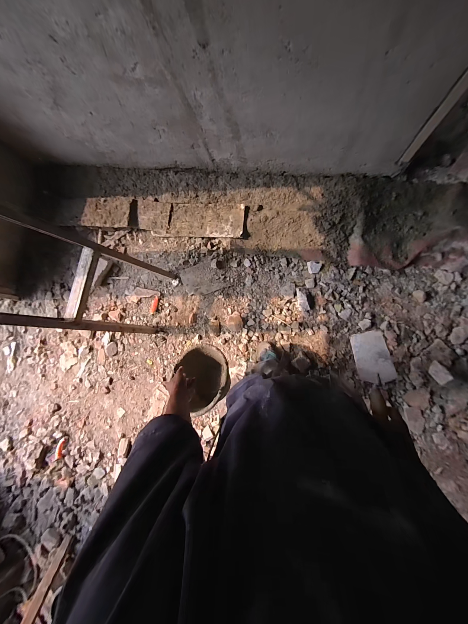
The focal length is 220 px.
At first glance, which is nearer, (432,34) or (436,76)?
(432,34)

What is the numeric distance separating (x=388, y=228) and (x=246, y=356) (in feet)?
3.74

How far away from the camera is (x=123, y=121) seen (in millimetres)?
1110

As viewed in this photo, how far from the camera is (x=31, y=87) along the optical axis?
961mm

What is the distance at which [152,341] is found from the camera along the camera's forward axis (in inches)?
54.73

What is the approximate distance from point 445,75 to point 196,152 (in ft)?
3.50

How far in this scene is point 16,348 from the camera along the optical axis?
54.77 inches

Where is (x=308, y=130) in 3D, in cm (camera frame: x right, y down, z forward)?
(35.7, -86.4, 105.3)

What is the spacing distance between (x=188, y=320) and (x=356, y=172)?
1.31 metres

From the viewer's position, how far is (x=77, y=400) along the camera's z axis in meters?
1.34

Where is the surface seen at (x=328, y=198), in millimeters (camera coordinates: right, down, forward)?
(554, -665, 1298)

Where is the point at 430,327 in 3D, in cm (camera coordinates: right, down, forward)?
(114.9, 9.0, 129.4)

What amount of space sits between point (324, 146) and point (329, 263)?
59.7cm

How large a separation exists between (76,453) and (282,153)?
2.04 m

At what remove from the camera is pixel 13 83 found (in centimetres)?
95.9

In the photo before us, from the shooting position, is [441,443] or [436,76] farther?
[441,443]

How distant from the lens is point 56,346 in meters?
1.41

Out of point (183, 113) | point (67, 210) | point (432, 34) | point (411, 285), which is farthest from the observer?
point (67, 210)

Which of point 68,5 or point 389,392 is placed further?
point 389,392

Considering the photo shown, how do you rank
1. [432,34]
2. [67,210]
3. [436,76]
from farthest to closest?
[67,210] > [436,76] > [432,34]

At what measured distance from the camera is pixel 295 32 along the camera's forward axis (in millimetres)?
723

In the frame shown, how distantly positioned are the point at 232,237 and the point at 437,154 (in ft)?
4.10

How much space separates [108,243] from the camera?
1.44 meters
